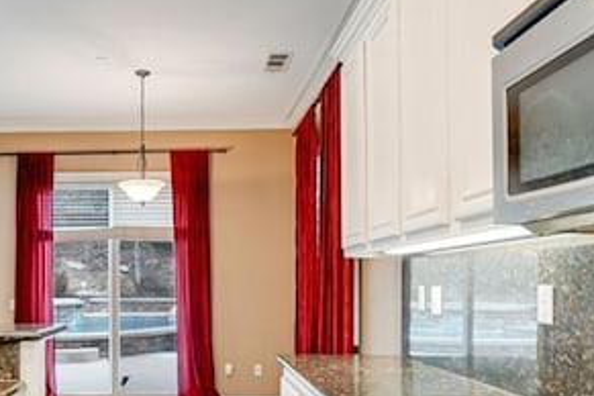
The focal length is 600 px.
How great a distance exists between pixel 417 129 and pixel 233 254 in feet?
12.7

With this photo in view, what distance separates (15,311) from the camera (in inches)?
219

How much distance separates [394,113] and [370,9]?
0.80 metres

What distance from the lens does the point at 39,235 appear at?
223 inches

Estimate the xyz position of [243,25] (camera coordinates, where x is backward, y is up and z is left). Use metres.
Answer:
(-3.99, 1.08, 0.37)

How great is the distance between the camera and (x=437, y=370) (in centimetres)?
278

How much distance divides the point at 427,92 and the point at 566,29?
3.30 feet

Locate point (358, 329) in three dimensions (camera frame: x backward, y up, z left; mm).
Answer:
(-4049, -890, -388)

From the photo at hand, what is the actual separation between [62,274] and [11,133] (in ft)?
5.11

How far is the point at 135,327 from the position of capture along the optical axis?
19.8ft

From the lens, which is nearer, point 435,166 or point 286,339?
point 435,166

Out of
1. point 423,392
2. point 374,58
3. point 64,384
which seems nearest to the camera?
point 423,392

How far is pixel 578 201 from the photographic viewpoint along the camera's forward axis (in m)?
1.32

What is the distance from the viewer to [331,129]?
4.21 meters

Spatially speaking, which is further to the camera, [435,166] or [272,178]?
[272,178]

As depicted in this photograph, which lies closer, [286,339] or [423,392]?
[423,392]

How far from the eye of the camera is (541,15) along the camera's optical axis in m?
1.49

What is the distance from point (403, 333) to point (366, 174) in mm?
926

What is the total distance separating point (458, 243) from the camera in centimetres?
244

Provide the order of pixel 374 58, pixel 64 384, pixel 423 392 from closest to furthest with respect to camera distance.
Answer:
pixel 423 392 < pixel 374 58 < pixel 64 384

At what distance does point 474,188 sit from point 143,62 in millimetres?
3163

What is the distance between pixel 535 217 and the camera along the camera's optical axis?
148cm

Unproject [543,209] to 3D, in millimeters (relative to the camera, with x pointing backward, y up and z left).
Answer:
(-1447, -37, -522)
